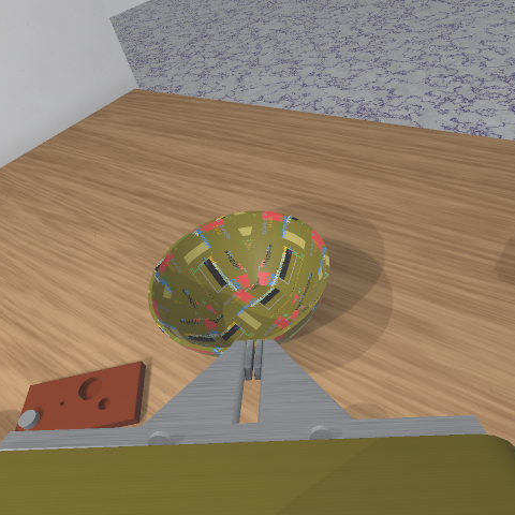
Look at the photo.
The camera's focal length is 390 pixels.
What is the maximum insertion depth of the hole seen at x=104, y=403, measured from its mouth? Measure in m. 0.006
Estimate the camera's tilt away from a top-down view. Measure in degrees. 46
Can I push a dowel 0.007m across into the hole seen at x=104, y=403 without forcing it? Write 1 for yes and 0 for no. 1
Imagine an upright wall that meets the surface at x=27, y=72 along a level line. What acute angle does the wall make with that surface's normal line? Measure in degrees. 90
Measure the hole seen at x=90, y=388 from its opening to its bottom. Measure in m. 0.007
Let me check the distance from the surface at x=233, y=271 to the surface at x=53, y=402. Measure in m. 0.214
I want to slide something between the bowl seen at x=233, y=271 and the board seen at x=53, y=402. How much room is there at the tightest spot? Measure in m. 0.058
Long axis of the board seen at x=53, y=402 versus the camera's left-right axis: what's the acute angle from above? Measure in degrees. 6
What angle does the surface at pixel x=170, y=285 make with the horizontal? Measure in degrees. 66
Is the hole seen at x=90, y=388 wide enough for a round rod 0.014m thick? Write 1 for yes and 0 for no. 1
